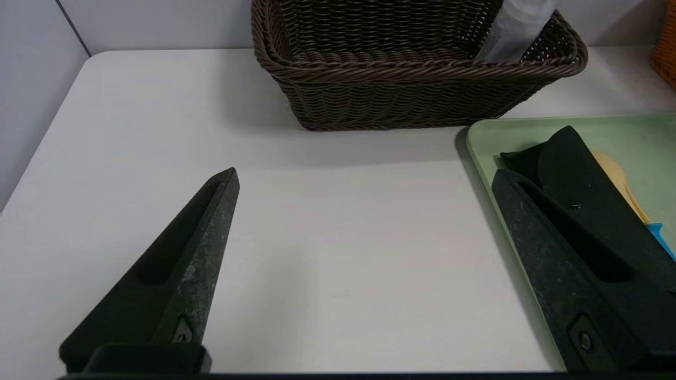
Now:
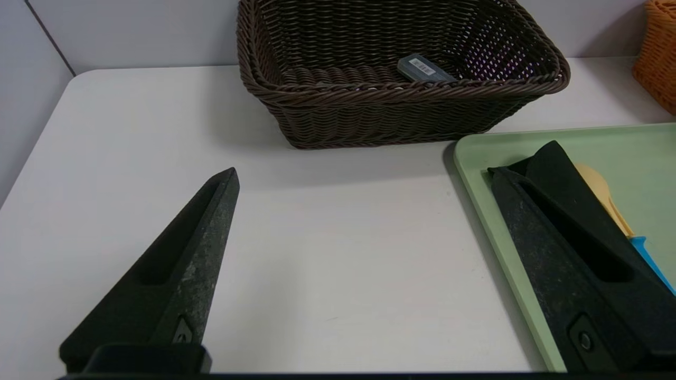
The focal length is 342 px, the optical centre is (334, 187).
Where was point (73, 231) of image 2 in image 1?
[87, 205]
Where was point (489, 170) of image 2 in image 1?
[501, 155]
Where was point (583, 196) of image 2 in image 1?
[598, 180]
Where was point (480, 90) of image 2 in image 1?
[495, 71]
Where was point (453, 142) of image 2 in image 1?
[465, 127]
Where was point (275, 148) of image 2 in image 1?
[287, 129]
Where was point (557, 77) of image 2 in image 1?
[575, 60]
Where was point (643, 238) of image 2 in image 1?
[659, 225]
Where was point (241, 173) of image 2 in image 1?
[252, 153]
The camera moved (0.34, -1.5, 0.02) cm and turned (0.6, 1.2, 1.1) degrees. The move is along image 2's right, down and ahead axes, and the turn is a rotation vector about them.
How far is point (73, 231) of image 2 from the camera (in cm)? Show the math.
Match in image 1: (87, 205)
Lens distortion: small
Without the rotation = (87, 205) rotated by (-0.6, -1.2, -1.1) degrees = (76, 214)
Parallax in y = 214 - 231 = -17 px
Pixels from centre = 214 - 187 = 27 px
Depth = (focal length * move down - pixels from centre * move ahead) / parallax = (342 * (-1.5) - 27 * 0.02) / (-17) = (-513 - 0.54) / (-17) = -513.54 / (-17) = 30.2 cm
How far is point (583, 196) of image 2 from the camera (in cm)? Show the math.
Match in image 1: (598, 180)
Lens distortion: small
Without the rotation = (598, 180) rotated by (-0.6, -1.2, -1.1) degrees = (587, 179)
Parallax in y = 179 - 196 = -17 px
Pixels from centre = 179 - 187 = -8 px
Depth = (focal length * move down - pixels from centre * move ahead) / parallax = (342 * (-1.5) - (-8) * 0.02) / (-17) = (-513 - (-0.16)) / (-17) = -512.84 / (-17) = 30.2 cm
